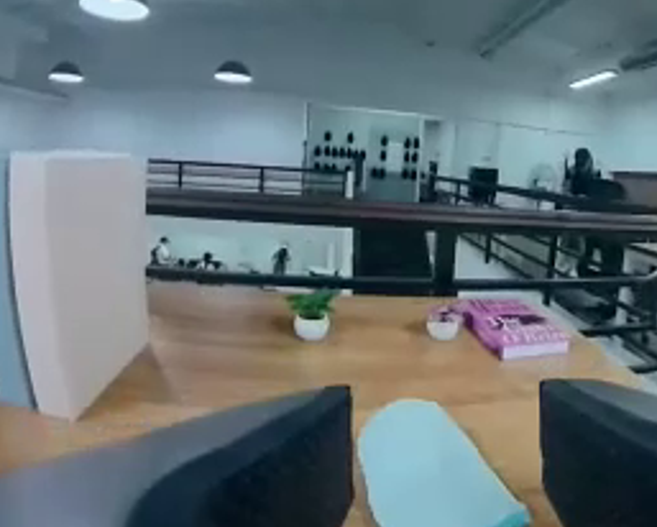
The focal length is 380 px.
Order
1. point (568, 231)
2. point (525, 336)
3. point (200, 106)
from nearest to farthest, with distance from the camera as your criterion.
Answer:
1. point (525, 336)
2. point (568, 231)
3. point (200, 106)

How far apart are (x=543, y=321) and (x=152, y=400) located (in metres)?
0.722

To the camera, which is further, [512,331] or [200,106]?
[200,106]

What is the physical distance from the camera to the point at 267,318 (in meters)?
0.831

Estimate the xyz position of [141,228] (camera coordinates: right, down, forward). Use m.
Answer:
(-0.309, -0.049, 0.642)

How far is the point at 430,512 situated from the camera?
13.08 inches

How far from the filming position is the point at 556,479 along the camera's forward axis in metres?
0.082

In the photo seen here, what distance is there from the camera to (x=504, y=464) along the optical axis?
0.412 metres

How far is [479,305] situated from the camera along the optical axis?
2.734ft

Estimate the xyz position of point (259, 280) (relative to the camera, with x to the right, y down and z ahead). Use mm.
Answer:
(-191, 47, 1109)

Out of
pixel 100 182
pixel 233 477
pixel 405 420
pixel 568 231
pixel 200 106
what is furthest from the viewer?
pixel 200 106

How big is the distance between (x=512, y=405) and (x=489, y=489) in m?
0.215

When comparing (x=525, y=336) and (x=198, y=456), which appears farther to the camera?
(x=525, y=336)

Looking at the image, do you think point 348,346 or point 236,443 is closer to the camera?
point 236,443

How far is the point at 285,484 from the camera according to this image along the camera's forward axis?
0.254 ft

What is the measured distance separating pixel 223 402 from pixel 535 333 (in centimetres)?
56.3

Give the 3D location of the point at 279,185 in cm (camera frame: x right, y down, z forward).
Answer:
(-82.0, -125.6, 637.9)

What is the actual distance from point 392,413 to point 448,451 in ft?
0.252

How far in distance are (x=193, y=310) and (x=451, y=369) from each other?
539 mm

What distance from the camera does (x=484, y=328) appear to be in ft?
2.416

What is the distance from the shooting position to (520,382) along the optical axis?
1.905 ft

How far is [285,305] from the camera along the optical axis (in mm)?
905

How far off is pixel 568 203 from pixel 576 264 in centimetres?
50.6
